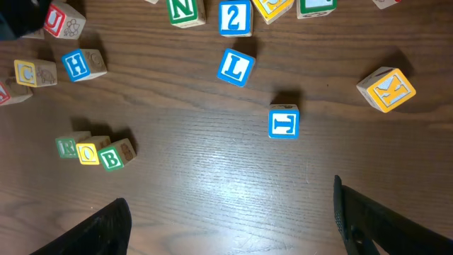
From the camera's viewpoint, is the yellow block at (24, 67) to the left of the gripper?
Yes
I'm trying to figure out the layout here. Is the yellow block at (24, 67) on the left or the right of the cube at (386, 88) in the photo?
left
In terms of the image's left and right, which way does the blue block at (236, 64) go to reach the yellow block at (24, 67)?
left
